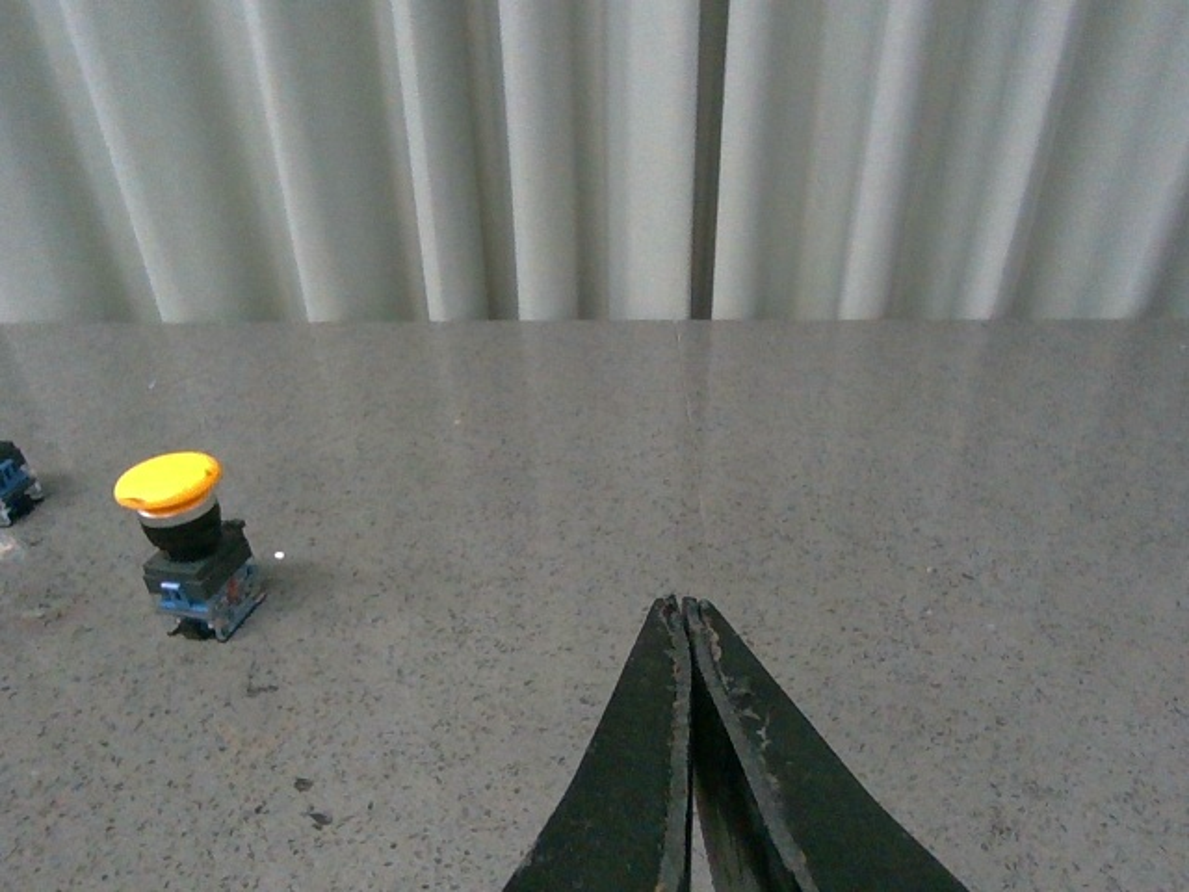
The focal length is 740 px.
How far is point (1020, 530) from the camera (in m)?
0.38
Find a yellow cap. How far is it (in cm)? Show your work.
Location: (168, 484)
Edge pixels: (116, 483), (214, 483)
Apparent size = 214 - 116 = 98 px
Real size ≈ 3.6 cm
Distance from the camera = focal length · real size / apparent size = 740 · 3.6 / 98 = 27.2 cm
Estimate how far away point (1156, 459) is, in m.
0.44
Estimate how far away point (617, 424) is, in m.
0.49
